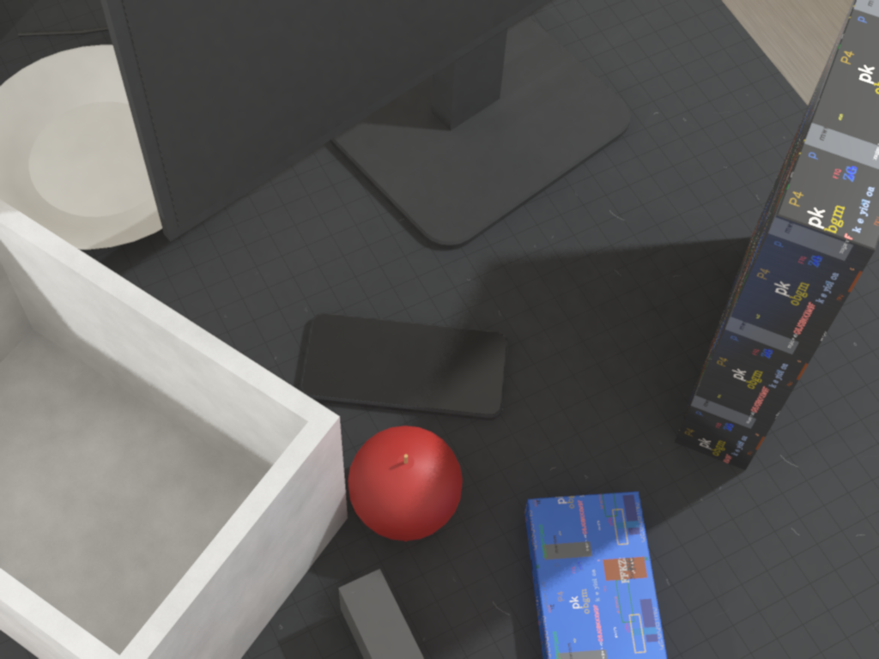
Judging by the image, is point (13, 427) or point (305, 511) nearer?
point (305, 511)

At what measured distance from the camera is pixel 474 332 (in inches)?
40.48

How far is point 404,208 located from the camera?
42.50 inches

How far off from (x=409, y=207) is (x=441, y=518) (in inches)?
11.14

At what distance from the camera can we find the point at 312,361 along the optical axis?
101.1cm

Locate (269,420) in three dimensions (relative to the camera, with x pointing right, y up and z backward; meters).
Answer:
(-0.108, -0.058, -0.852)

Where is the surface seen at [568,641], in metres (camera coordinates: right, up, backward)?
(0.086, -0.209, -0.896)

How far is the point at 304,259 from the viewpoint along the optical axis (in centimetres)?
106.5

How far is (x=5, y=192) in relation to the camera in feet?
3.509

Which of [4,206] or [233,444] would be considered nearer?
[4,206]

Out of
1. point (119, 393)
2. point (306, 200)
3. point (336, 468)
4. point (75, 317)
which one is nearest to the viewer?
point (336, 468)

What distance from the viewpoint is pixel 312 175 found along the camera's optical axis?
1105 millimetres

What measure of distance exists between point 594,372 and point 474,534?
0.529 feet

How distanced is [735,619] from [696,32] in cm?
53.5

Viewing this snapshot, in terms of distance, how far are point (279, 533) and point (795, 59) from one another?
1.715 metres

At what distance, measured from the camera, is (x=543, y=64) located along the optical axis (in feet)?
3.795

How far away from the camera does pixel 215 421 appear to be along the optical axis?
924 millimetres

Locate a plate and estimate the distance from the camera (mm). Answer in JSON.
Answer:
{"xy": [75, 150], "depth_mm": 1104}
